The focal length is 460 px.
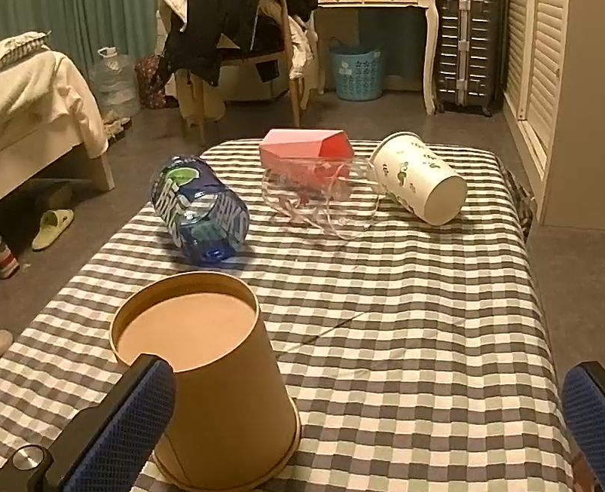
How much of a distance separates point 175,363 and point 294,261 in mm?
212

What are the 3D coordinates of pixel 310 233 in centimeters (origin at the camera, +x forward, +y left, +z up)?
(43.2, -0.7, 1.2)

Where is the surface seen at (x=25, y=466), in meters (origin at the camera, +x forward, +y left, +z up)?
(0.066, 0.051, -0.039)

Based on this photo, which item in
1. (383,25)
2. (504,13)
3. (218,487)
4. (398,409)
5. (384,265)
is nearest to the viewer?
(218,487)

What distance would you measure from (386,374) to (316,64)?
2526 millimetres

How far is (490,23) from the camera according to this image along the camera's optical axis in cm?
199.9

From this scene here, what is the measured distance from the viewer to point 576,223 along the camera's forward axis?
1298 millimetres

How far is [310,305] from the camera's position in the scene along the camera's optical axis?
34.5 centimetres

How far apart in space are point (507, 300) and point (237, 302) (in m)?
0.204

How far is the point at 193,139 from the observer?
7.344 feet

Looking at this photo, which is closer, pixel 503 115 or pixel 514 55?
pixel 514 55

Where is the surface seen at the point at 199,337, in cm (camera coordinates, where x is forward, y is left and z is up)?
(20.9, 4.8, -4.2)

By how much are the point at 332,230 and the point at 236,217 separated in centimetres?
9.3

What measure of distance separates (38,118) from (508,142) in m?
1.946

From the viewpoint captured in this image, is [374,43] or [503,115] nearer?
[503,115]

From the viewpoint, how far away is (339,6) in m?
2.171

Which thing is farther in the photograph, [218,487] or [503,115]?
[503,115]

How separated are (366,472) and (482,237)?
0.827ft

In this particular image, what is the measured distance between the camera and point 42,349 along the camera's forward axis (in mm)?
320

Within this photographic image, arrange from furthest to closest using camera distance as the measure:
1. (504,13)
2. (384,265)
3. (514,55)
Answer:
(504,13) > (514,55) > (384,265)

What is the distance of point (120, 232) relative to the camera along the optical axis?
465 mm

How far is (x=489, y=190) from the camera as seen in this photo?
0.472 meters

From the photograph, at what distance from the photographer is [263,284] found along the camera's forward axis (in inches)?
14.71
